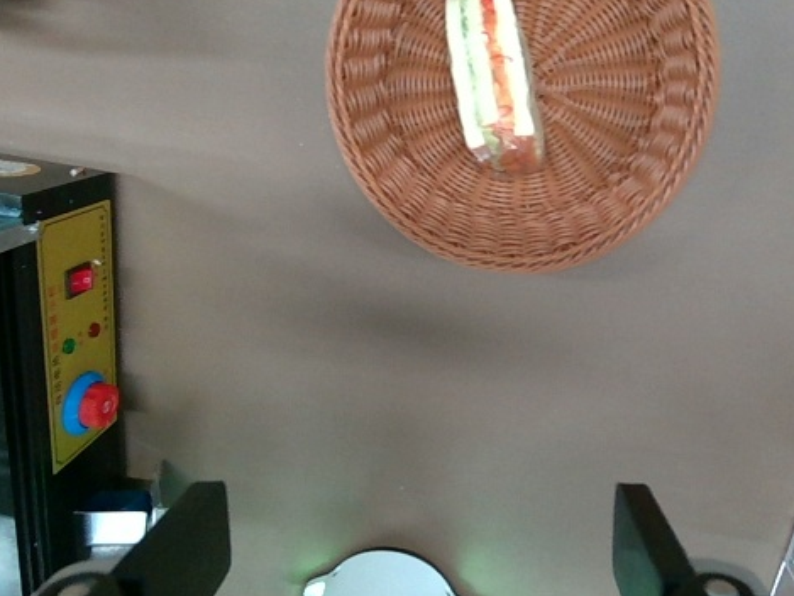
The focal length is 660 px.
**Robot, is the sandwich at 495,71 under 20 centimeters from your finger tips?**
No.

**How much lateral travel brings the tool tip in line with the basket at 606,173, in cm?**
Right: 12.5 centimeters.

**Seen from my wrist camera, is the basket at 606,173 above or below my line, and how far, in cm?**
Up: 7.8 centimeters.

